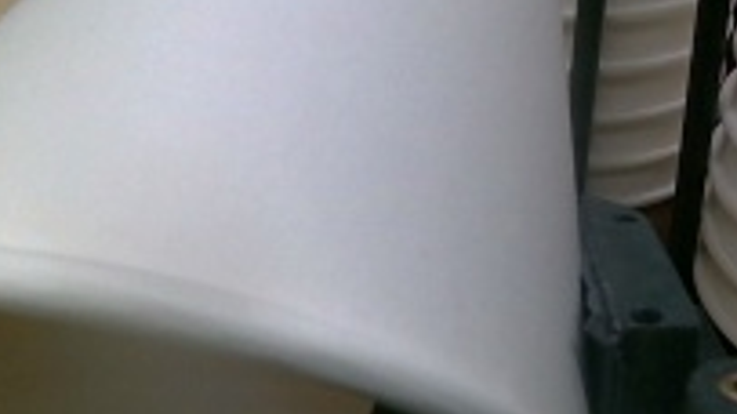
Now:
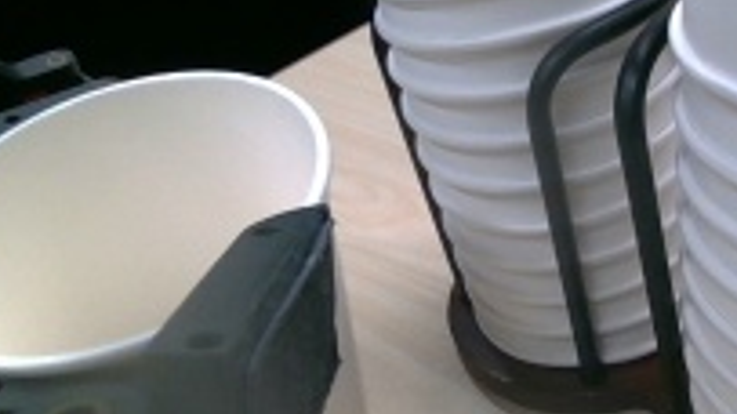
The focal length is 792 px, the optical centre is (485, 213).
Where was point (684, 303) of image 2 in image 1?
[733, 109]
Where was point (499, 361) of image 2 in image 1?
hidden
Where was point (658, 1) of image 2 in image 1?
out of view
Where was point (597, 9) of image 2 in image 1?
out of view
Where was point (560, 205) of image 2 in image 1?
out of view
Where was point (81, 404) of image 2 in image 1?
on the gripper
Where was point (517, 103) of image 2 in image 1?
out of view
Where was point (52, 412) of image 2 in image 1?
on the gripper
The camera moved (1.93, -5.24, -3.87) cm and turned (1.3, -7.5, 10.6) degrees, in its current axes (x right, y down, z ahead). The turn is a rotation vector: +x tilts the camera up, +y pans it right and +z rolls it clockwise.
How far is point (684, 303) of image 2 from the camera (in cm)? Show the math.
Match in image 1: (733, 109)
Lens distortion: small
With the camera's turn undone = (733, 109) rotated by (-1.3, 7.5, -10.6) degrees = (827, 67)
Disparity in y = 67 - 303 = -236 px
Pixels from centre = 67 - 213 = -146 px
Depth = (focal length × move down - pixels from centre × move ahead) / disparity = (792 × (-5.24) - (-146) × (-3.87)) / (-236) = (-4150.08 - 565.02) / (-236) = -4715.1 / (-236) = 20.0 cm
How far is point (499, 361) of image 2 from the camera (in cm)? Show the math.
Match in image 1: hidden, so can't triangulate
Depth by eye ≈ 27.1 cm
